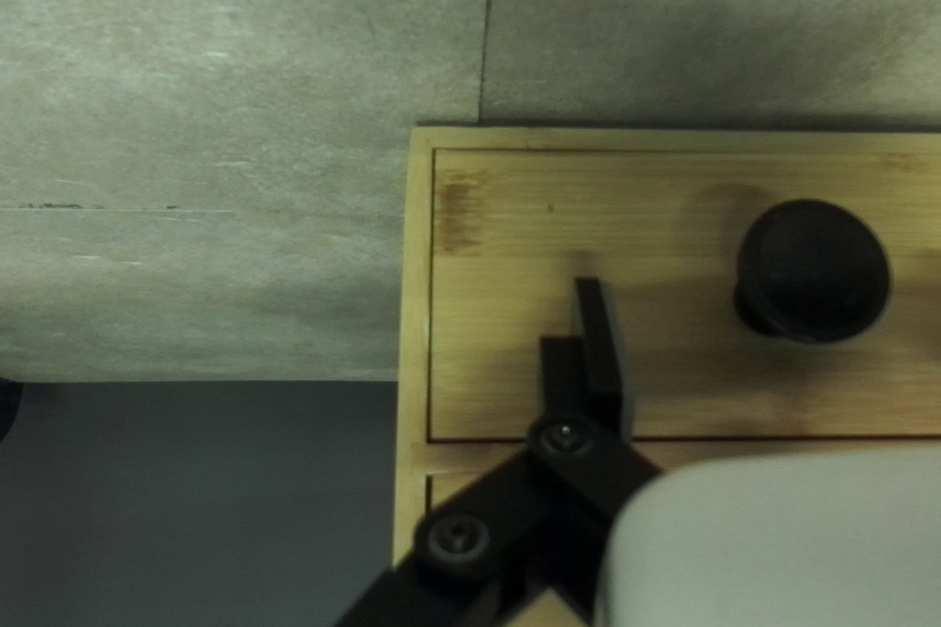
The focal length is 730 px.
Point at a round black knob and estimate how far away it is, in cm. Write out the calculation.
Position in the image: (812, 272)
Opposite edges: (737, 266), (890, 276)
Apparent size = √((890 − 737)² + (276 − 266)²) = 153 px
Real size ≈ 3.0 cm
Distance = focal length × real size / apparent size = 730 × 3.0 / 153 = 14.3 cm
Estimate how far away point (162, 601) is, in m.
0.50
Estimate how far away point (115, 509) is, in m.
0.51
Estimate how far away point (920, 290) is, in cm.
17.0
